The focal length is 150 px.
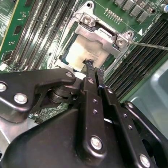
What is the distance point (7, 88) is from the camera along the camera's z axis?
0.226 ft

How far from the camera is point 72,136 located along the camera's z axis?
6.9 centimetres

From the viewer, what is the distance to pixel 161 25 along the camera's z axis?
0.526 ft

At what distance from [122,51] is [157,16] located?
5.1 centimetres

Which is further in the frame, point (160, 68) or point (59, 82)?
point (160, 68)

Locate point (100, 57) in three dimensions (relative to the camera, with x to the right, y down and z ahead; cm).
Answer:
(2.0, -3.2, 17.5)

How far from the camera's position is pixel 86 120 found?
7.3cm

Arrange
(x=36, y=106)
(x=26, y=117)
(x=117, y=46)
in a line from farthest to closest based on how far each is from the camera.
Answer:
(x=117, y=46) > (x=36, y=106) > (x=26, y=117)

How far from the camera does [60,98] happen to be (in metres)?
0.109

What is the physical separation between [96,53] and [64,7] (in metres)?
0.061

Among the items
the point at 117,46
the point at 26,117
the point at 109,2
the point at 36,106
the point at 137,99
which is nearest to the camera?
the point at 26,117

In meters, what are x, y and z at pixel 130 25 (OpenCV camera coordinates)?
(0.052, -0.066, 0.161)

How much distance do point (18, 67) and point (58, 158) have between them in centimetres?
14.8

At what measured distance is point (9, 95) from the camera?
66 mm

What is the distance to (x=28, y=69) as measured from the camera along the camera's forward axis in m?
0.183

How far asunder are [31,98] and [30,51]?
11.6 centimetres

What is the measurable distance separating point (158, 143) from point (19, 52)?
165mm

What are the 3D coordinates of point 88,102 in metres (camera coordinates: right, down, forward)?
(0.003, 0.011, 0.089)

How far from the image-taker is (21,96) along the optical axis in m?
0.069

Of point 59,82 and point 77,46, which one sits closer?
point 59,82

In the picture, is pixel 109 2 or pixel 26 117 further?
pixel 109 2

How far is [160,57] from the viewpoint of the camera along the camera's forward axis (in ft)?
0.596

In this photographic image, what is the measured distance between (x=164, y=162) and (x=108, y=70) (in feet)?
0.413
